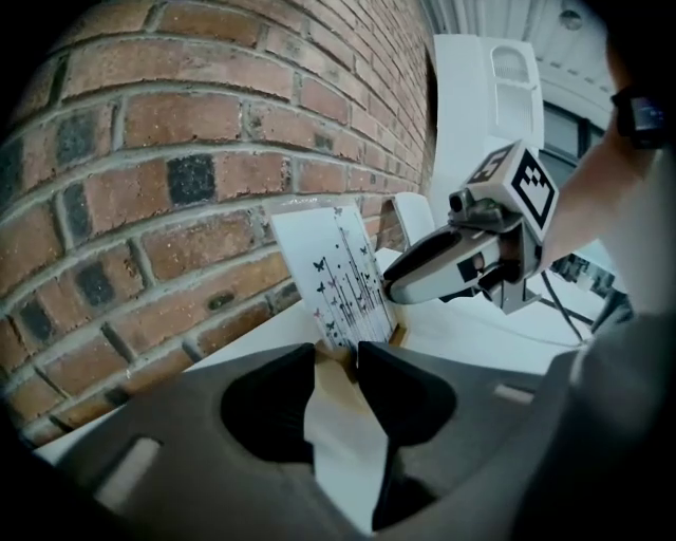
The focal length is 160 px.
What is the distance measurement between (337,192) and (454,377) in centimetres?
28.5

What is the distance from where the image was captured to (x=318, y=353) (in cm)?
9.8

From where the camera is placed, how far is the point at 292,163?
177 mm

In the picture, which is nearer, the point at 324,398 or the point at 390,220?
the point at 324,398

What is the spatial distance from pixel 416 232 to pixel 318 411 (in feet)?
1.724

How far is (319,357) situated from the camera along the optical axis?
99 mm

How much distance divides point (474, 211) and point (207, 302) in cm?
29.3

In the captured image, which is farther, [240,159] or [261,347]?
[261,347]

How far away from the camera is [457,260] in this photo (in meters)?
0.102

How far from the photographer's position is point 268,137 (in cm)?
14.1

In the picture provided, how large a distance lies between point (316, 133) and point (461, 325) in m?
0.347

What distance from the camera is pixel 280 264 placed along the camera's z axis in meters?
0.219

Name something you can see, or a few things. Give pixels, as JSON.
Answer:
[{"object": "red-brown brick wall", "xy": [158, 159]}]

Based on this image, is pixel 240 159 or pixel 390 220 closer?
pixel 240 159

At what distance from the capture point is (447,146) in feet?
1.910

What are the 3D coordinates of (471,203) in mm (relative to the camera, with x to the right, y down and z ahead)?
(137, -66, 129)

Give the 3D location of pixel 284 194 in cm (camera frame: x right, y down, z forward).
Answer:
(-6.7, -9.3, 18.7)

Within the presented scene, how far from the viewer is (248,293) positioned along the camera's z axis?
18.8 centimetres
